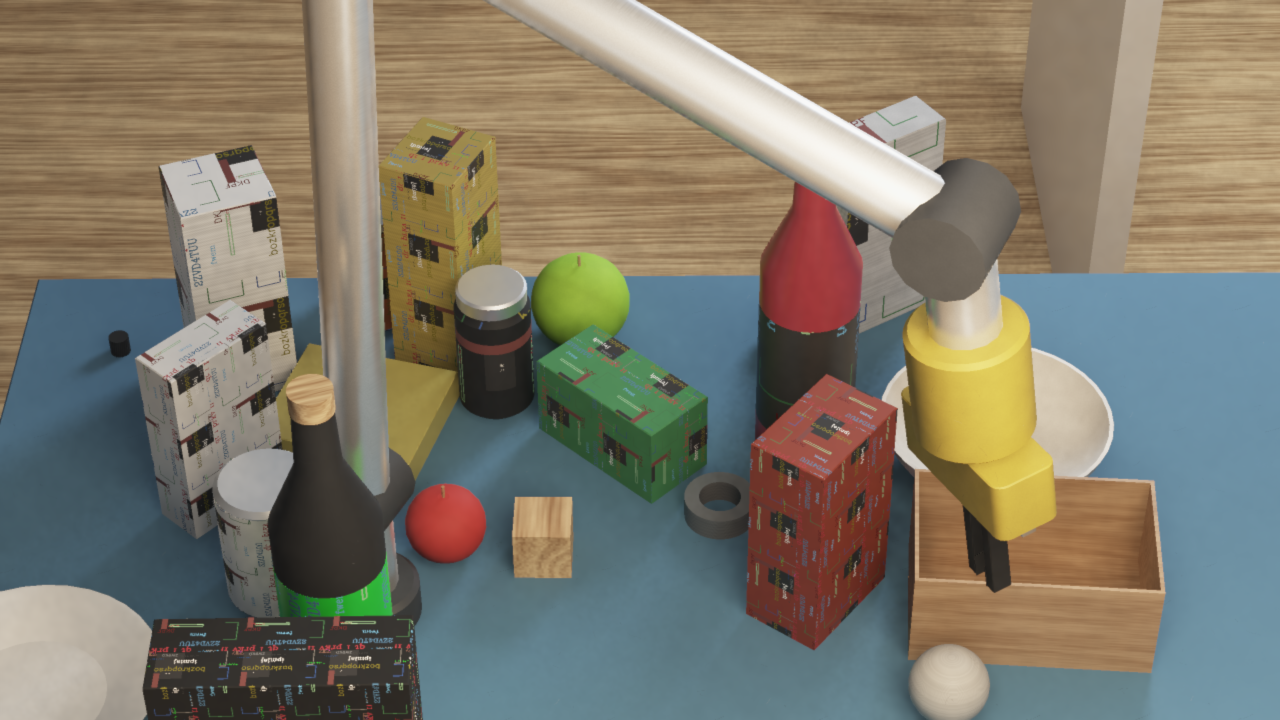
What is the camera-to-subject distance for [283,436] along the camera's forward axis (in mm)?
2040

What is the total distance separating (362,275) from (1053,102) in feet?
6.083

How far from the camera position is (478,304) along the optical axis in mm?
2016

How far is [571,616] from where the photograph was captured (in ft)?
6.329

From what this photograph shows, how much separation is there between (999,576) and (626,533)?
445mm

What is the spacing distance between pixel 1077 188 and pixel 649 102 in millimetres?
738

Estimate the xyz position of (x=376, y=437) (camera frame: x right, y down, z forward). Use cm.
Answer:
(-18.0, 5.3, 179.5)

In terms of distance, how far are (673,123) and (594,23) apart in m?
2.199

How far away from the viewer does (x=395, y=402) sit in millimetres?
2069

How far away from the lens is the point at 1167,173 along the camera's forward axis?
3.567 m

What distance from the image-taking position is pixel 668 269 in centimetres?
341.8

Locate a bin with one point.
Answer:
(1060, 551)

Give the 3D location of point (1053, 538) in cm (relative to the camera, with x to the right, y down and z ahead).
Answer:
(30.8, 13.3, 195.9)

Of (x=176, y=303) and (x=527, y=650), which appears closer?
(x=527, y=650)

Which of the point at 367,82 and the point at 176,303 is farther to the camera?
the point at 176,303

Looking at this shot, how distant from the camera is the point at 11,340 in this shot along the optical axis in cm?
331.8

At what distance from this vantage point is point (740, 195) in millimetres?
3536
